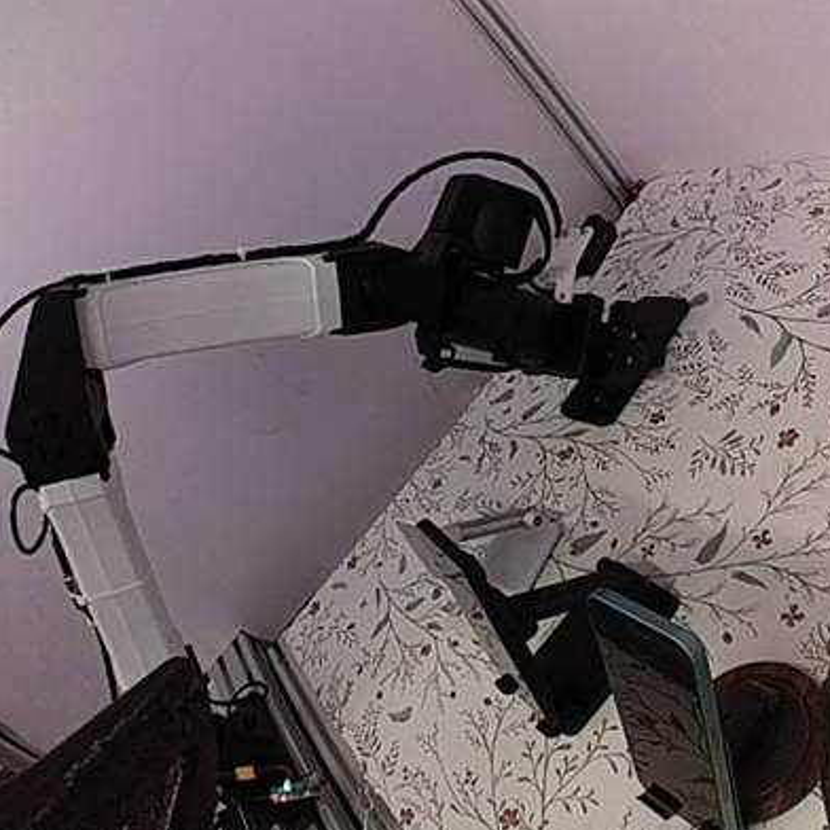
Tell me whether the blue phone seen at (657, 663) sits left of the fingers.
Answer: No
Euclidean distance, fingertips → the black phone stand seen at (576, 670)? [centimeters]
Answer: ~38.6 cm
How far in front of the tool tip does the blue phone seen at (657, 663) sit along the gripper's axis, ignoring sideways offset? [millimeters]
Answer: ~127 mm
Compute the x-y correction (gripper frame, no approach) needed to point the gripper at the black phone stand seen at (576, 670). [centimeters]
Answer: Right by 4.6 cm and down by 29.9 cm
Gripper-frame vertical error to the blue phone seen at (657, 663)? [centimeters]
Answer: Down by 15.4 cm
